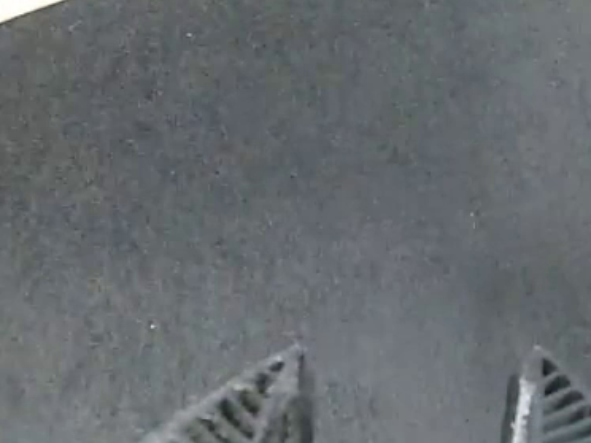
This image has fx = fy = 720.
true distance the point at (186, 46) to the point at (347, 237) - 3in
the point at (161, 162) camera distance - 8in
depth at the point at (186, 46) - 9in
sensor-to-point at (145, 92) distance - 9in
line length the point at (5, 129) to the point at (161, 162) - 2in
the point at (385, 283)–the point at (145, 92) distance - 4in
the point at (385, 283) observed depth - 8in
